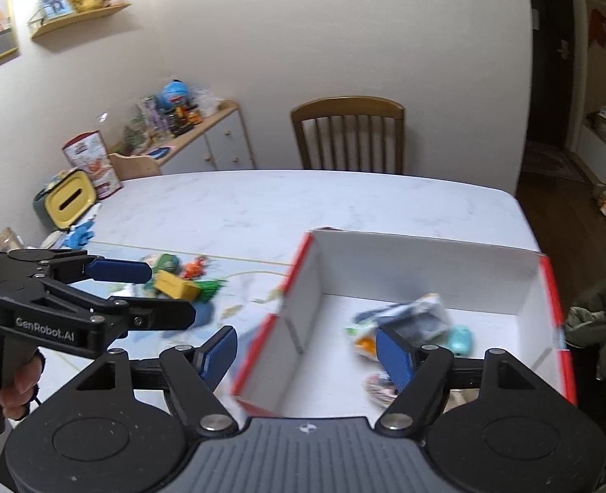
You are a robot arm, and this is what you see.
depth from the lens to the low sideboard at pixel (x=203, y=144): Approximately 112.3 cm.
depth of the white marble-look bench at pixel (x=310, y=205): Approximately 59.7 cm.
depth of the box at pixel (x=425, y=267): Approximately 33.6 cm.
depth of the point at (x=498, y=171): Approximately 115.3 cm.
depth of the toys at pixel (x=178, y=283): Approximately 43.6 cm.
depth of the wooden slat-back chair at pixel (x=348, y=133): Approximately 120.3 cm.
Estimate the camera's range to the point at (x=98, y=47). 85.0 cm, roughly.
